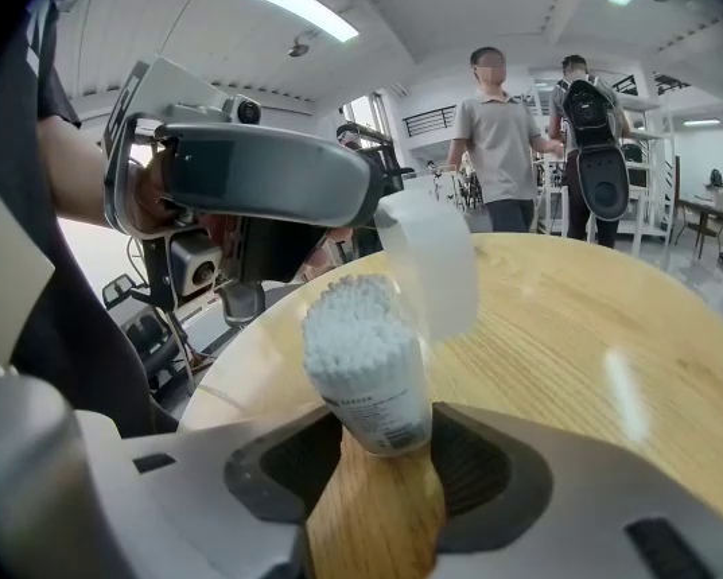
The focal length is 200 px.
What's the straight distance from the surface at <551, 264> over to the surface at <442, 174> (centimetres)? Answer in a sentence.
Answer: The distance from the surface at <551, 264> to the surface at <442, 174> is 21.7 cm.
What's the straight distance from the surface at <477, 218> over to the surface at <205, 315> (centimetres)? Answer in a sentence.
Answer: The distance from the surface at <477, 218> to the surface at <205, 315> is 418.7 cm.
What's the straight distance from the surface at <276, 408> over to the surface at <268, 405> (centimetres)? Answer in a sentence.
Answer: The distance from the surface at <276, 408> to the surface at <268, 405> is 1.1 cm.
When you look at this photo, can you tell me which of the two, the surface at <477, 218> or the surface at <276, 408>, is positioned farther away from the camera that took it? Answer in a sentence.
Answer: In terms of distance to the camera, between the surface at <477, 218> and the surface at <276, 408> the larger belongs to the surface at <477, 218>.
